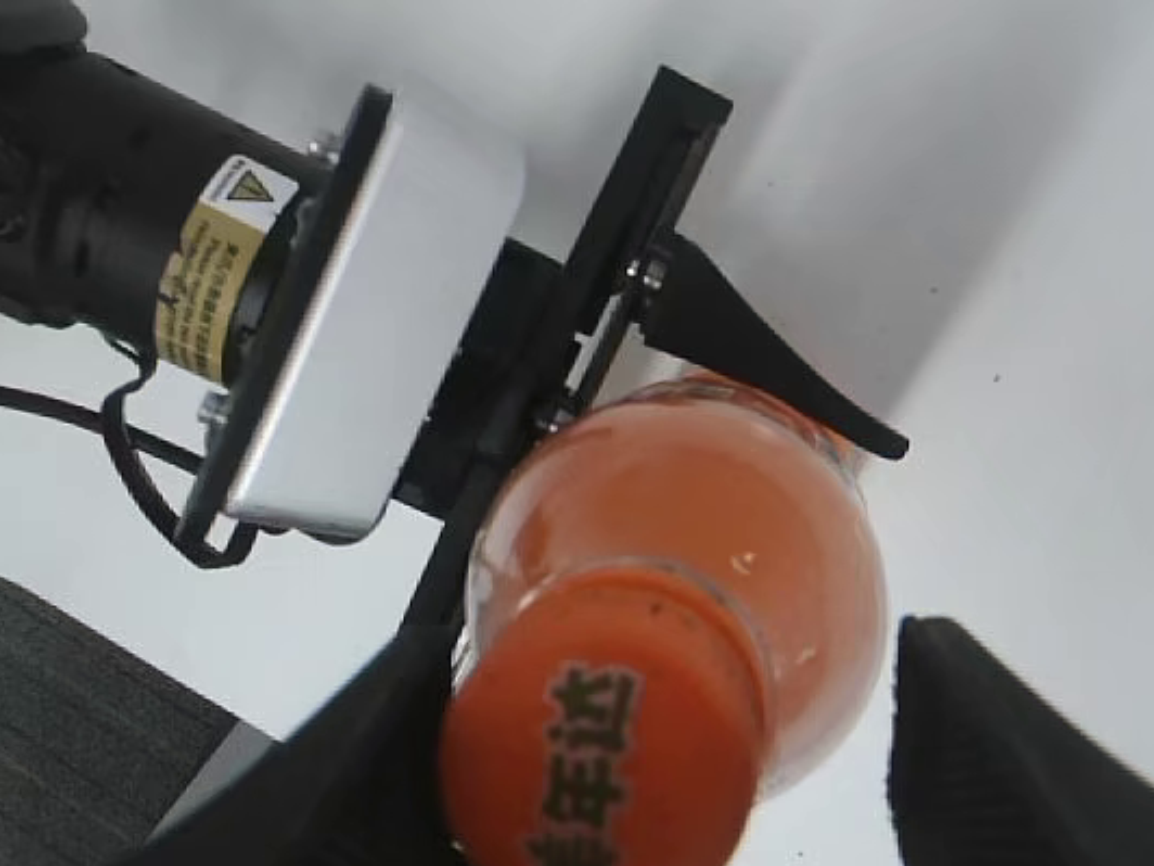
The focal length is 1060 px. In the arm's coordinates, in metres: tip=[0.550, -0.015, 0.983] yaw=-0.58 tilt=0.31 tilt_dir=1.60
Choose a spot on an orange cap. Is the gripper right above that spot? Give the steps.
Orange cap: at (606, 736)
Where the gripper would land: (675, 706)
Gap right in the image ~ -0.003 m
Gap up in the image ~ 0.006 m (measured parallel to the ground, though from here the point appears below the landing spot)
Image right, in the arm's axes = (cos(yaw), sin(yaw)) = (cos(-0.58), sin(-0.58)) = (0.836, -0.548)
Image up, in the arm's axes = (-sin(yaw), cos(yaw)) = (0.548, 0.836)
Move = gap right * image right + gap up * image up = -0.003 * (0.836, -0.548) + 0.006 * (0.548, 0.836) = (0.001, 0.007) m
New position = tip + move = (0.550, -0.015) + (0.001, 0.007) = (0.551, -0.008) m
Distance to move = sqrt(0.001**2 + 0.007**2) = 0.007 m
Lined up (within 0.02 m)? 0.007 < 0.02, so yes
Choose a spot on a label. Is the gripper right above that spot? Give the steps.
Label: at (231, 222)
Where the gripper would land: (675, 706)
Gap right in the image ~ -0.111 m
Gap up in the image ~ 0.060 m
Image right, in the arm's axes = (cos(yaw), sin(yaw)) = (cos(-0.58), sin(-0.58)) = (0.836, -0.548)
Image up, in the arm's axes = (-sin(yaw), cos(yaw)) = (0.548, 0.836)
Move = gap right * image right + gap up * image up = -0.111 * (0.836, -0.548) + 0.060 * (0.548, 0.836) = (-0.060, 0.111) m
New position = tip + move = (0.550, -0.015) + (-0.060, 0.111) = (0.490, 0.096) m
Distance to move = sqrt((-0.060)**2 + 0.111**2) = 0.126 m
Lined up (within 0.02 m)? 0.126 >= 0.02, so no
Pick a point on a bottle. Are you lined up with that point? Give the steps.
Bottle: at (673, 595)
Where the gripper would land: (675, 706)
Gap right in the image ~ 0.002 m
Gap up in the image ~ 0.017 m
Image right, in the arm's axes = (cos(yaw), sin(yaw)) = (cos(-0.58), sin(-0.58)) = (0.836, -0.548)
Image up, in the arm's axes = (-sin(yaw), cos(yaw)) = (0.548, 0.836)
Move = gap right * image right + gap up * image up = 0.002 * (0.836, -0.548) + 0.017 * (0.548, 0.836) = (0.011, 0.013) m
New position = tip + move = (0.550, -0.015) + (0.011, 0.013) = (0.561, -0.002) m
Distance to move = sqrt(0.011**2 + 0.013**2) = 0.017 m
Lined up (within 0.02 m)? 0.017 < 0.02, so yes
